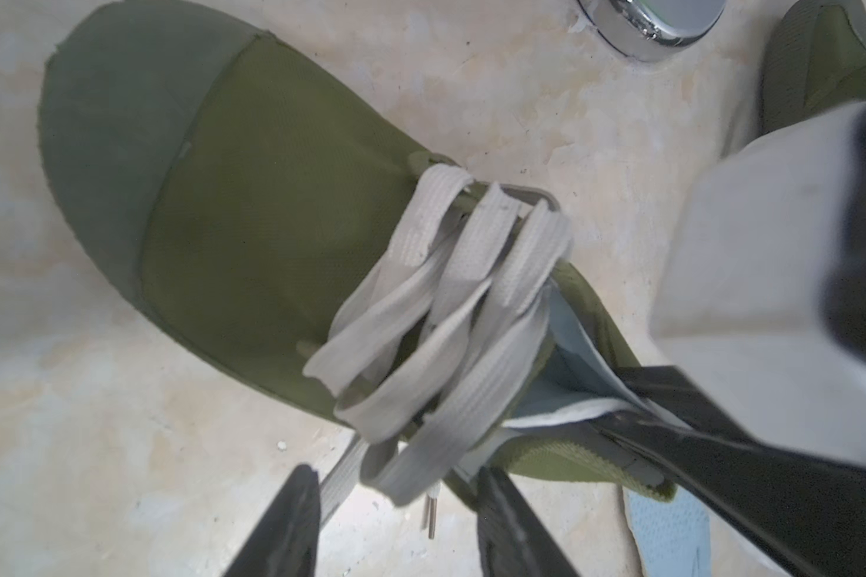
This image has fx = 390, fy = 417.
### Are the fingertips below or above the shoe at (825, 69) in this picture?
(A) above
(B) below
B

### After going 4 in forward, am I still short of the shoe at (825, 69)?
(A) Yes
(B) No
A

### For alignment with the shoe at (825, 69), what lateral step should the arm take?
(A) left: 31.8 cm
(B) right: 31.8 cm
B

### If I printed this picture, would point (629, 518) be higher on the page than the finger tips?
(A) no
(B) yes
A

